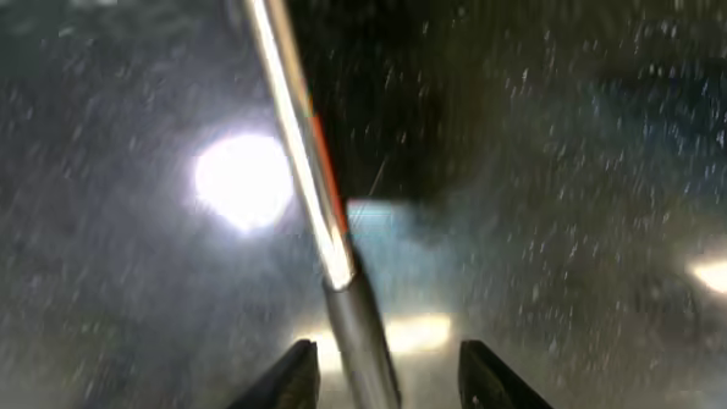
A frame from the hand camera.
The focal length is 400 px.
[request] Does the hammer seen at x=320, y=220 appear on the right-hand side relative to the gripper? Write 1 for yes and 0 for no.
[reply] 0
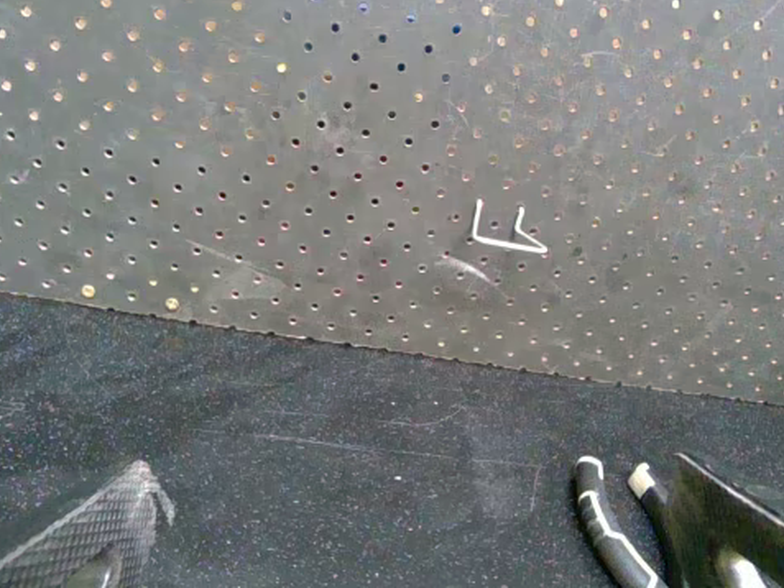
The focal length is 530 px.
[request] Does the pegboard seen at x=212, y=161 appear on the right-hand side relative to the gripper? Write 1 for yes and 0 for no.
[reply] 0
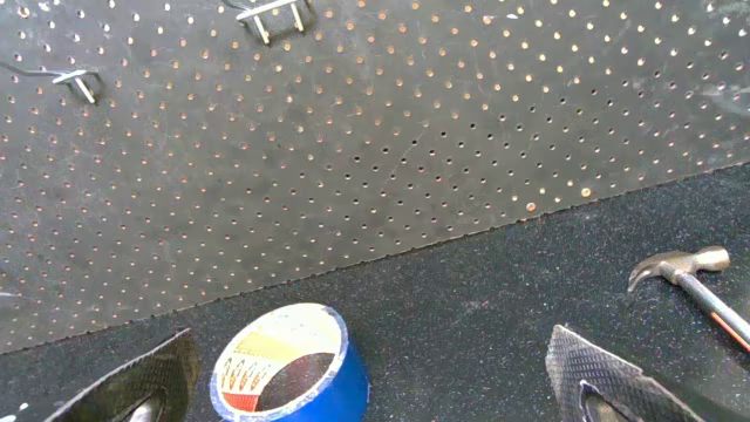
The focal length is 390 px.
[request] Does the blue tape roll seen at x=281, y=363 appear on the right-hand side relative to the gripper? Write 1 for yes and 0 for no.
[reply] 0
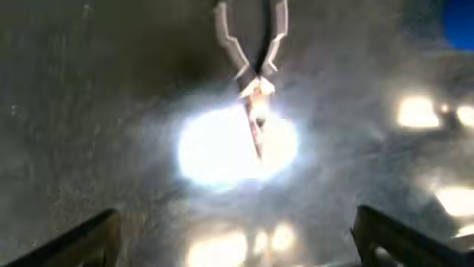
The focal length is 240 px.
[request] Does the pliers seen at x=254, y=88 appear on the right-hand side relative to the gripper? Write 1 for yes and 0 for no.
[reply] 1
